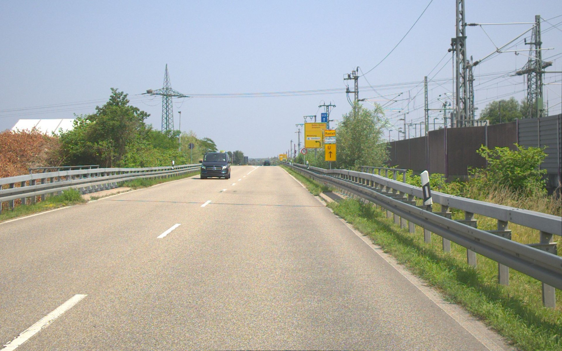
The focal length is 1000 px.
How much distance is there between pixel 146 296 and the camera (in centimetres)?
1113

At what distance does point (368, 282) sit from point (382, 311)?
7.35ft

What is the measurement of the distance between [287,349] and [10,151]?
174ft

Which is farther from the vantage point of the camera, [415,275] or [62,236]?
[62,236]

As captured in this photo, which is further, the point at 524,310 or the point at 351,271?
the point at 351,271

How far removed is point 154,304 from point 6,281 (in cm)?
267

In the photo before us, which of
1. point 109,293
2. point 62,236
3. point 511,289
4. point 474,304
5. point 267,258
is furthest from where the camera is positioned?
point 62,236

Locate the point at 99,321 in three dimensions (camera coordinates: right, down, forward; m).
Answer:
(-1.68, 1.39, 9.37)

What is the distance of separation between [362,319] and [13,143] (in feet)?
173

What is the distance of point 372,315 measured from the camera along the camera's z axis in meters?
9.88

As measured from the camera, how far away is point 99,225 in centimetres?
2216

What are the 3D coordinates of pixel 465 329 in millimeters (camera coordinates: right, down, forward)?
(1684, 1415, 9073)

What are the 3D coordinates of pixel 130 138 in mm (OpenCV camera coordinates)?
(-7937, -1772, 53425)

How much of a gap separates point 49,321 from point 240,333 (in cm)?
188

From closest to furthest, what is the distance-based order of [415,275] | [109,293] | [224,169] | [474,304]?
[474,304]
[109,293]
[415,275]
[224,169]

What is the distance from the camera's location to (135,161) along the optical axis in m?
53.8

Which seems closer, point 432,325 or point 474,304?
point 432,325

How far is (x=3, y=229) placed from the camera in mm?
20731

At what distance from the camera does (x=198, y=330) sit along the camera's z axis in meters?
8.97

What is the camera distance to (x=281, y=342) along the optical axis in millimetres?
8434

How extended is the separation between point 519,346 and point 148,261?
7737 millimetres

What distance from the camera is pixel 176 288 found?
38.8ft

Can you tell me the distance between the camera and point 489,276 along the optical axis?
13855mm
